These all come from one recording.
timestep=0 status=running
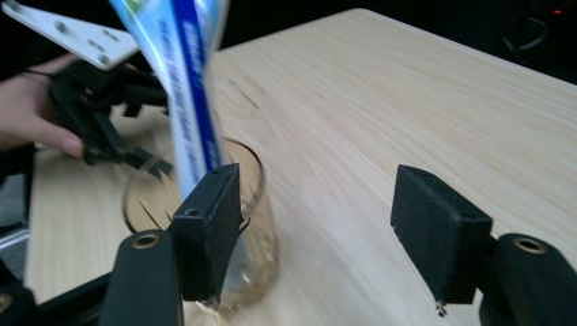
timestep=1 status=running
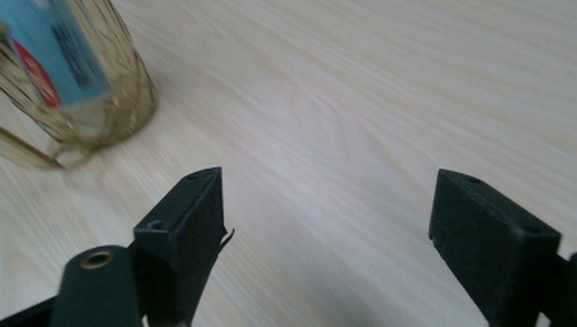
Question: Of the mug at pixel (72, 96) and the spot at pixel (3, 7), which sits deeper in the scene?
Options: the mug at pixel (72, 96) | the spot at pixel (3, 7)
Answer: the mug at pixel (72, 96)

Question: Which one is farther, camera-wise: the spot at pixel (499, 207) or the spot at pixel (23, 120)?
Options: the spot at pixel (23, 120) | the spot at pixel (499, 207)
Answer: the spot at pixel (23, 120)

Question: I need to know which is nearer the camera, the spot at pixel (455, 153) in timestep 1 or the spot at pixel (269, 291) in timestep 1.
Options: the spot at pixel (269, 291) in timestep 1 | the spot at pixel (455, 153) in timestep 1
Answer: the spot at pixel (269, 291) in timestep 1

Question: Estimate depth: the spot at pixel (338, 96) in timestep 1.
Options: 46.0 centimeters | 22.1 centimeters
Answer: 22.1 centimeters

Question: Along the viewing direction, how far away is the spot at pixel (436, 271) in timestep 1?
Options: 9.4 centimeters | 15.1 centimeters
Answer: 15.1 centimeters

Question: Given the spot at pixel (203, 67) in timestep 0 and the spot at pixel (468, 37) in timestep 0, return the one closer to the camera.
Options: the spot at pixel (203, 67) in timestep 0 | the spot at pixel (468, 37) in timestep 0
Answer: the spot at pixel (203, 67) in timestep 0

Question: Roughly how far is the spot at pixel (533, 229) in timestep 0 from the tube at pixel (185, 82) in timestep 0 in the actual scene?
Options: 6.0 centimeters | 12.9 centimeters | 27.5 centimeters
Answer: 27.5 centimeters

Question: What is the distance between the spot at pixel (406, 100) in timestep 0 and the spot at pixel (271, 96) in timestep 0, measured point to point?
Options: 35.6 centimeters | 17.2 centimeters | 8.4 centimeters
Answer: 17.2 centimeters

